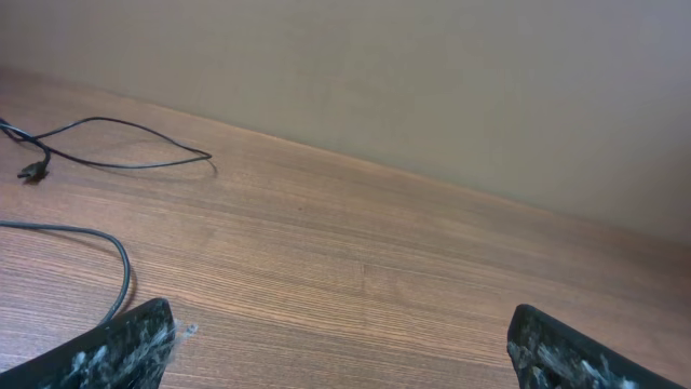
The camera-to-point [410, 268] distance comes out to 41 centimeters.
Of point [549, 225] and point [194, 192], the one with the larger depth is point [549, 225].
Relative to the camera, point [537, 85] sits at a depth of 58 centimeters.
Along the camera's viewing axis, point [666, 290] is 55 centimeters out.
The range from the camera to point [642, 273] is 57 centimeters.
